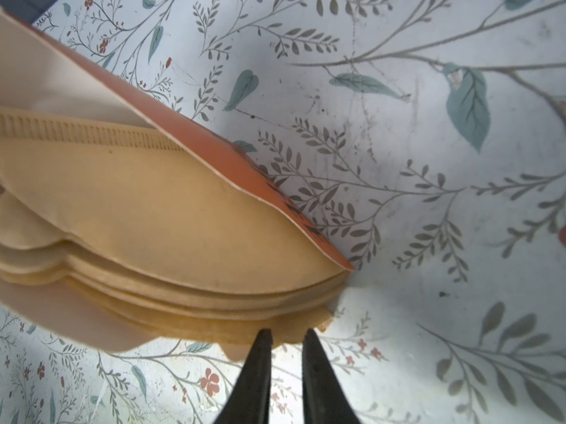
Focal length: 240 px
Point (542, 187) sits 9.0 centimeters from the camera.
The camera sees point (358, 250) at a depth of 12.0 centimeters.
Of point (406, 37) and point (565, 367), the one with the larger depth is point (406, 37).
